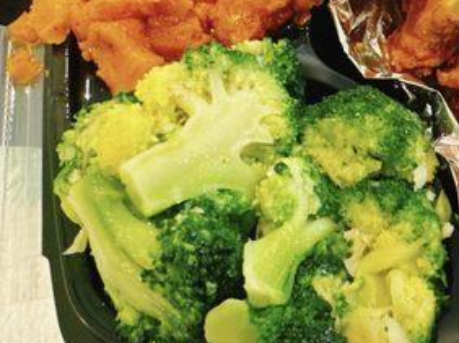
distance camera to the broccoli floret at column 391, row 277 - 37.0 centimeters
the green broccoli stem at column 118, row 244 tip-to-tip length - 5.4 centimeters
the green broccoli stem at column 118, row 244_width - 2.2 centimeters
